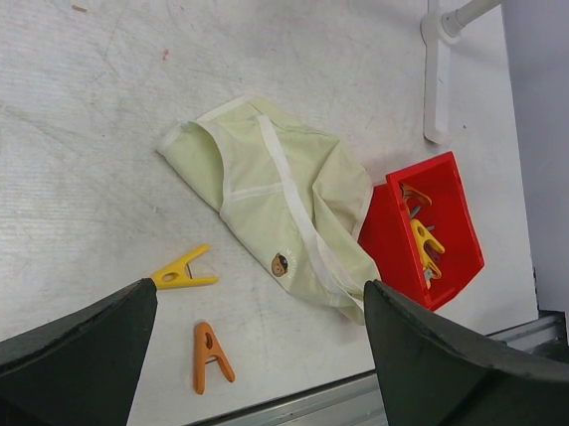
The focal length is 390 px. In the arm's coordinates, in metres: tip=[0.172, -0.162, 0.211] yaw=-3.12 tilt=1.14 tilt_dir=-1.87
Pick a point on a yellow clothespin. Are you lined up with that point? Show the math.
Yellow clothespin: at (171, 277)
Going straight down, the gripper lands at: (132, 294)
Error right in the image ~ 0.030 m
Error up in the image ~ 0.014 m
Image right, in the arm's axes = (cos(yaw), sin(yaw)) = (cos(-3.12), sin(-3.12)) = (-1.000, -0.022)
Image up, in the arm's axes = (-sin(yaw), cos(yaw)) = (0.022, -1.000)
Move = error right * image right + error up * image up = 0.030 * (-1.000, -0.022) + 0.014 * (0.022, -1.000) = (-0.030, -0.015) m
New position = tip + move = (0.172, -0.162) + (-0.030, -0.015) = (0.142, -0.177) m
Distance to move = sqrt((-0.030)**2 + (-0.015)**2) = 0.034 m
Lined up (within 0.02 m)? 0.034 >= 0.02, so no
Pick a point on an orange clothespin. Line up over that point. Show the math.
Orange clothespin: at (207, 345)
Going straight down, the gripper lands at: (132, 294)
Error right in the image ~ 0.065 m
Error up in the image ~ -0.042 m
Image right, in the arm's axes = (cos(yaw), sin(yaw)) = (cos(-3.12), sin(-3.12)) = (-1.000, -0.022)
Image up, in the arm's axes = (-sin(yaw), cos(yaw)) = (0.022, -1.000)
Move = error right * image right + error up * image up = 0.065 * (-1.000, -0.022) + (-0.042) * (0.022, -1.000) = (-0.066, 0.041) m
New position = tip + move = (0.172, -0.162) + (-0.066, 0.041) = (0.106, -0.121) m
Distance to move = sqrt((-0.066)**2 + 0.041**2) = 0.078 m
Lined up before moving (within 0.02 m)? 0.078 >= 0.02, so no
